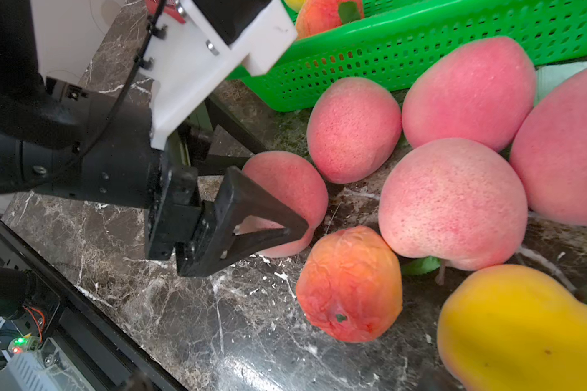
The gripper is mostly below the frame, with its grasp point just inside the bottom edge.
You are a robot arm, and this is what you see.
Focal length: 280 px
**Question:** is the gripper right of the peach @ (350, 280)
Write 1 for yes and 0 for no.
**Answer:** 0

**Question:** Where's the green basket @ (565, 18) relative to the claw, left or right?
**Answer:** Right.

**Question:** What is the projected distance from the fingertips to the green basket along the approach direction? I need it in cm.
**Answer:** Approximately 16cm.

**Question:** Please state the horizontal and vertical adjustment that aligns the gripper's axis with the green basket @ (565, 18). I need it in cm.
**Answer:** Right: 18cm; up: 12cm.

